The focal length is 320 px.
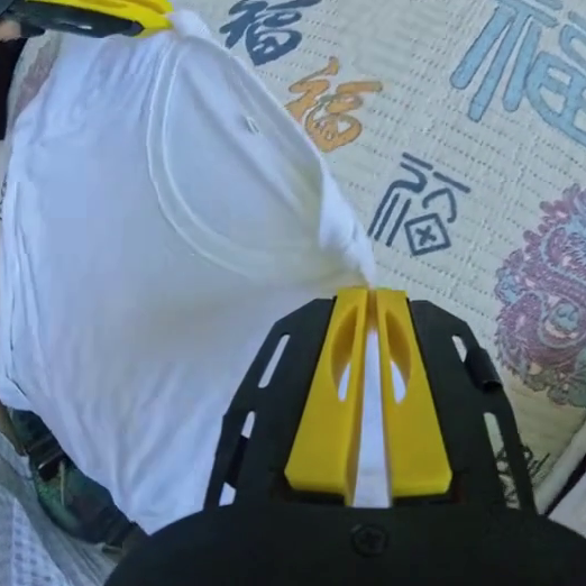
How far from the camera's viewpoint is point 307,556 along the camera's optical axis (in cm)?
4.3

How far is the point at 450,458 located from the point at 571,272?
8.06 inches

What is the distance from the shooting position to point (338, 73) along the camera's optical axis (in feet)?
0.620

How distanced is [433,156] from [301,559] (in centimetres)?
21.3

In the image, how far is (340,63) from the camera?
188 mm

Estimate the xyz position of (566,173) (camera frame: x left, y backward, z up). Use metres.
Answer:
(-0.188, -0.159, 0.089)

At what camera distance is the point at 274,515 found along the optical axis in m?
0.050

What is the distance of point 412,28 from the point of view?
172 mm

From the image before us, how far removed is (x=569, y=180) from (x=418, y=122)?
4.70 inches

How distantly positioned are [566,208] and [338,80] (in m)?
0.186

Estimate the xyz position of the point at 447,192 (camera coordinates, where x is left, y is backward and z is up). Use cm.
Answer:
(-9.7, -18.1, 6.6)

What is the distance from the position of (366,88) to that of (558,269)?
0.188 metres

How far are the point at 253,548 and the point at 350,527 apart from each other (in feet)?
0.058

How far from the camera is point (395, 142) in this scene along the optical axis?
0.186 m

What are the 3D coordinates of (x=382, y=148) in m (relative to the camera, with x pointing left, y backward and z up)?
(-0.054, -0.188, 0.095)

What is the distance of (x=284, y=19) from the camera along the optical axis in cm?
19.2

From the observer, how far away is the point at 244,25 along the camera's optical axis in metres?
0.198

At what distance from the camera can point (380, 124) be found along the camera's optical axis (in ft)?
0.613
